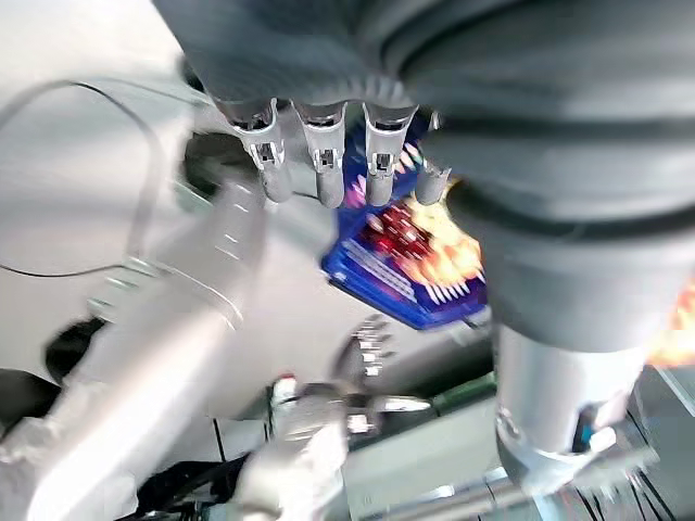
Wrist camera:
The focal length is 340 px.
Seen from the camera, the surface at (x=467, y=316) lies at a depth of 81 centimetres.
The photo places the surface at (x=643, y=316) at a depth of 6 centimetres.
The nearer to the camera, of the surface at (x=117, y=292) and the surface at (x=211, y=230), is the surface at (x=117, y=292).
